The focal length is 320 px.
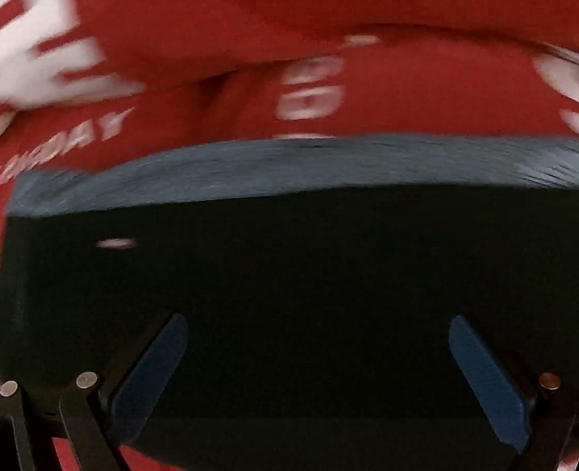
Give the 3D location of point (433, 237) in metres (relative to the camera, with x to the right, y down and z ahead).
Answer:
(0.069, 0.001, 0.143)

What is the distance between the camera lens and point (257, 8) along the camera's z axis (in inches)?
6.65

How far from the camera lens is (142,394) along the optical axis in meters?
0.079

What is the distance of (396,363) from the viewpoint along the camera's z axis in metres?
0.138

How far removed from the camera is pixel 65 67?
17.3 cm

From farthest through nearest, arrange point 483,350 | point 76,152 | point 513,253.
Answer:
point 76,152 → point 513,253 → point 483,350

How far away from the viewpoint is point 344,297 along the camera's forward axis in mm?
148

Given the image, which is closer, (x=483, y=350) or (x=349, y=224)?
(x=483, y=350)

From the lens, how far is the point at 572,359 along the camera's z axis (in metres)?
0.113

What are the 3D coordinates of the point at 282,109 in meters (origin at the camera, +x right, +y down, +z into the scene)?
(-0.006, -0.087, 0.212)

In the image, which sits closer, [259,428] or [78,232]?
[259,428]

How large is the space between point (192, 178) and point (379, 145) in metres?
0.105

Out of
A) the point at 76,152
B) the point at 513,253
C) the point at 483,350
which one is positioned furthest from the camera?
the point at 76,152

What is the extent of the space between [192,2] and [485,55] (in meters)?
0.212

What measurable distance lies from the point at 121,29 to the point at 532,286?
28.6 centimetres

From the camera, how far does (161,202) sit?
185 millimetres

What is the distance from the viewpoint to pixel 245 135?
0.217 metres

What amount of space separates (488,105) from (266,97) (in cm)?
15.9

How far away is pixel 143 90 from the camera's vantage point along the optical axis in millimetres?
238

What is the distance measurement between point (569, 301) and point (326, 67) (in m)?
0.222

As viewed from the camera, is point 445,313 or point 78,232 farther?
point 78,232

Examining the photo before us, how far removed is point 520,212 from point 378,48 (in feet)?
0.506

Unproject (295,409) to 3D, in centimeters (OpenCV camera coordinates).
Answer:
(0.2, 8.7, 14.3)
